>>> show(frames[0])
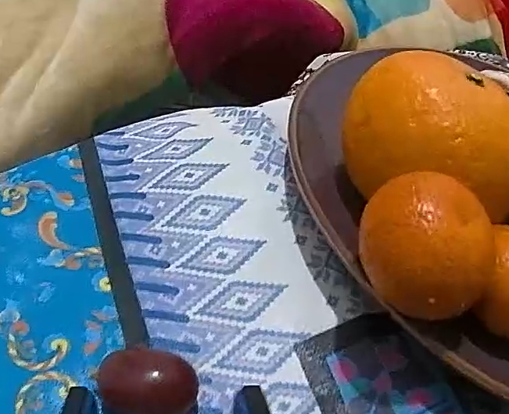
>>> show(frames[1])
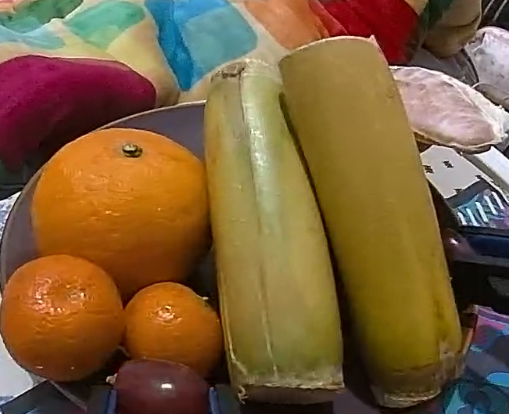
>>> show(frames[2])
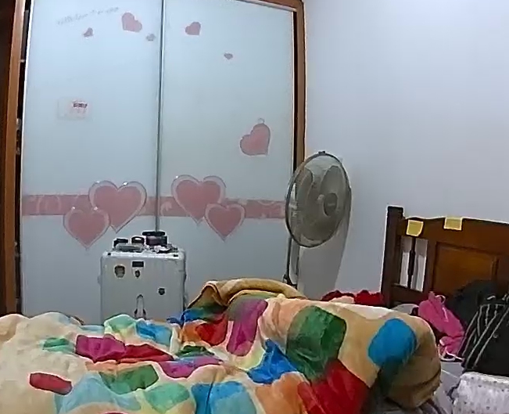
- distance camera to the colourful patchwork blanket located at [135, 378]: 0.893 meters.
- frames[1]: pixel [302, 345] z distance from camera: 0.121 meters.
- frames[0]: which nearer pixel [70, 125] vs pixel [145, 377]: Pixel [145, 377].
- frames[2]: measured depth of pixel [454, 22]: 1.678 meters.
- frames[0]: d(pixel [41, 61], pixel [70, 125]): 0.057 meters.
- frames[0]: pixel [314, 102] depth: 0.187 meters.
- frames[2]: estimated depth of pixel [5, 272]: 2.020 meters.
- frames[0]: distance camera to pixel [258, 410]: 0.104 meters.
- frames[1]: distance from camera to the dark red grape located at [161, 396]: 0.109 meters.
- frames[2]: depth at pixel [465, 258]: 1.610 meters.
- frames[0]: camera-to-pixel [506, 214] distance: 0.136 meters.
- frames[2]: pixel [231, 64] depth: 2.512 meters.
